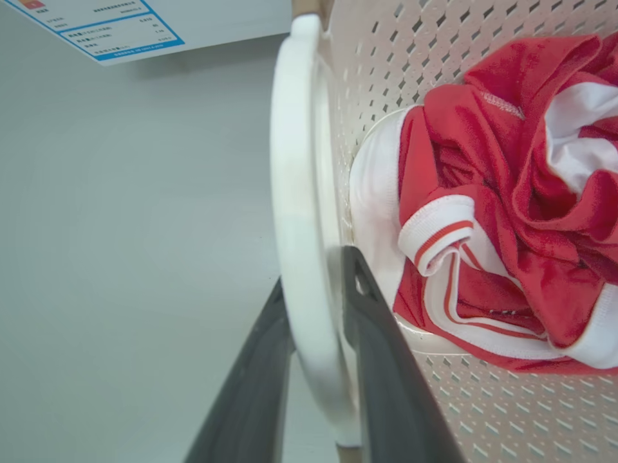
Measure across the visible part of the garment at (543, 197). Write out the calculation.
Physical size: about 17.9 cm
Edge pixels: (543, 38), (543, 371)
Size in the image = 371 - 38 = 333 px
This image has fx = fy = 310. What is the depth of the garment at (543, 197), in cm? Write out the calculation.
Depth = focal length * physical size / size in the image = 310 * 17.9 / 333 = 16.7 cm
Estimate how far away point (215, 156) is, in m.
0.248
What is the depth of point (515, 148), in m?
0.162
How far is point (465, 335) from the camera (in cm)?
17.5
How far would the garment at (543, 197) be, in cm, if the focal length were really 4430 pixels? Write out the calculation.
Depth = focal length * physical size / size in the image = 4430 * 17.9 / 333 = 238.1 cm
